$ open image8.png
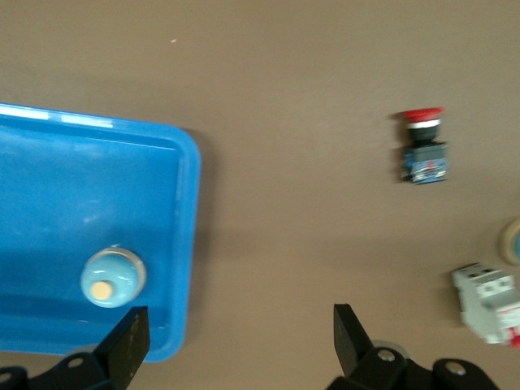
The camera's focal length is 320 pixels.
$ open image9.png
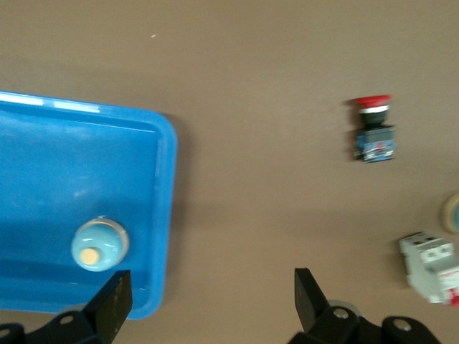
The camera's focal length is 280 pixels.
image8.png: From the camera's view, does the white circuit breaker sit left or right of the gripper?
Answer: right
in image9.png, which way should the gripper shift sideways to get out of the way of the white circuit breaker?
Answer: left
